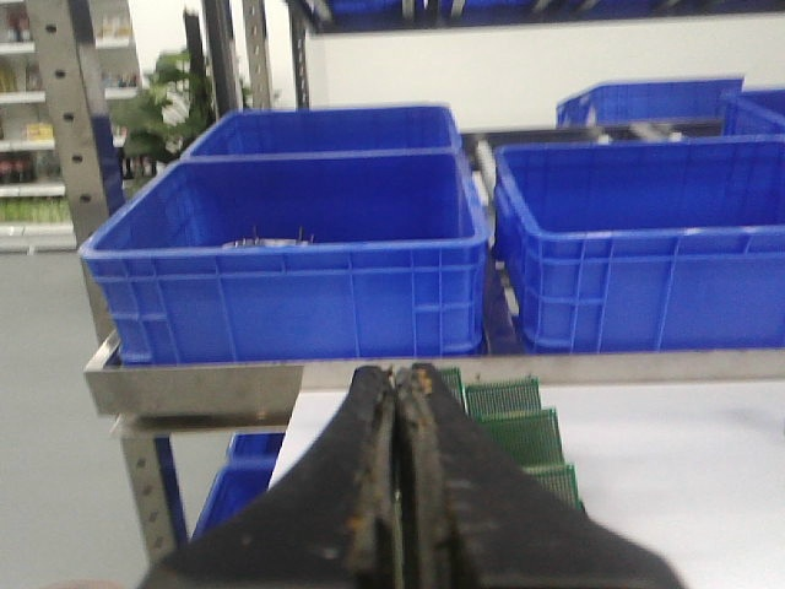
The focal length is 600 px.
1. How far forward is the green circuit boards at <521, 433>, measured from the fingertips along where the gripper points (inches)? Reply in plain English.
About 10.9 in, forward only.
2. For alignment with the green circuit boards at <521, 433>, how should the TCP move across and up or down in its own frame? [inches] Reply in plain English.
You'd move 3.9 in to the right and 7.8 in down.
